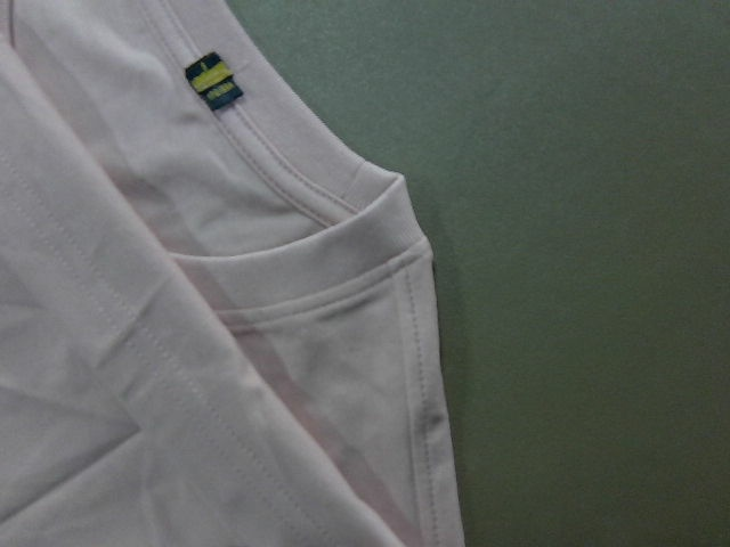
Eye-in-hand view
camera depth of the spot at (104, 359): 6.2 inches
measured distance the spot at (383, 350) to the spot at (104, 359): 3.3 inches
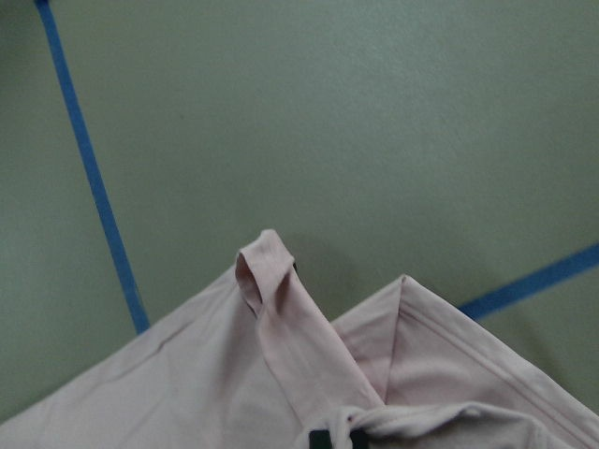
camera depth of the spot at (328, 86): 10.7 inches
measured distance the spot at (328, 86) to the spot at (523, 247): 5.7 inches
